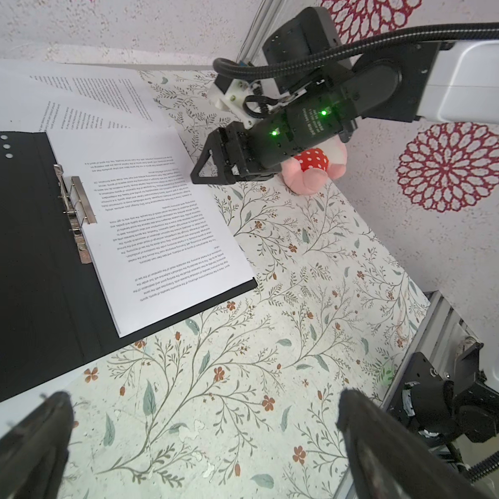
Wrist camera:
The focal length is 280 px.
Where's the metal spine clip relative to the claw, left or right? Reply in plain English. I'm going with left.
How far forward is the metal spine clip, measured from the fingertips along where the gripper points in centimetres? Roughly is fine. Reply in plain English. That'd be 29 cm.
